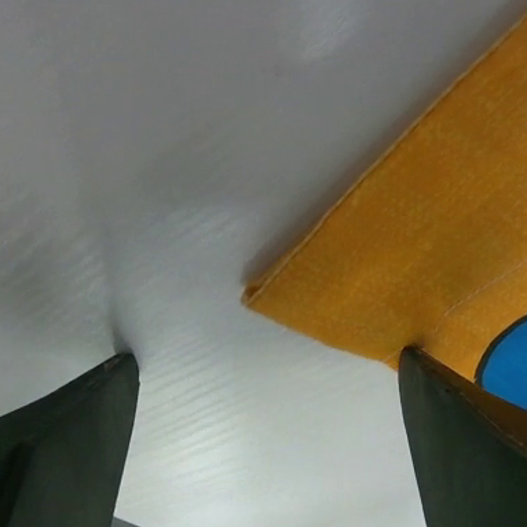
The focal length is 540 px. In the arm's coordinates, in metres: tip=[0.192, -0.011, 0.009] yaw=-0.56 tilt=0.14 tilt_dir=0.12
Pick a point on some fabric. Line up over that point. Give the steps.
Fabric: at (518, 241)
Going straight down, the gripper lands at: (265, 359)
Offset right in the image ≈ 0.058 m
Offset up in the image ≈ 0.040 m
Image right, in the arm's axes = (cos(yaw), sin(yaw)) = (cos(-0.56), sin(-0.56)) = (0.847, -0.531)
Image up, in the arm's axes = (-sin(yaw), cos(yaw)) = (0.531, 0.847)
Move = offset right * image right + offset up * image up = 0.058 * (0.847, -0.531) + 0.040 * (0.531, 0.847) = (0.070, 0.003) m
New position = tip + move = (0.192, -0.011) + (0.070, 0.003) = (0.262, -0.008) m
Length of the move = sqrt(0.070^2 + 0.003^2) = 0.070 m
Lined up to begin with (within 0.02 m)? 0.070 >= 0.02, so no
